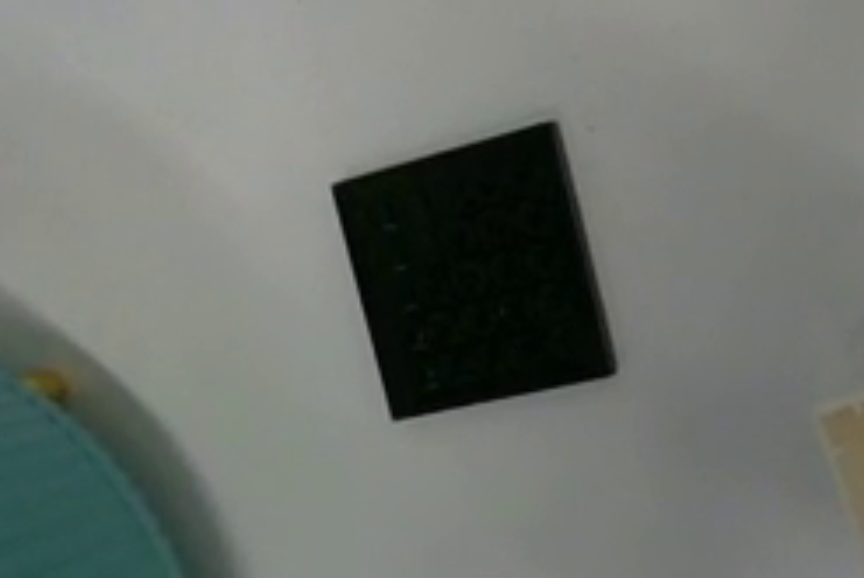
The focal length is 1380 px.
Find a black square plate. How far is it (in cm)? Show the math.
Position in the image: (470, 260)
Edge pixels: (444, 152), (504, 397)
Apparent size = sqrt((504 - 444)**2 + (397 - 152)**2) = 252 px
Actual size ~ 4.7 cm
Depth = focal length * actual size / apparent size = 1380 * 4.7 / 252 = 25.7 cm
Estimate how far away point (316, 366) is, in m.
0.28
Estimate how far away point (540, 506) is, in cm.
26.9
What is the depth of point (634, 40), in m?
0.24
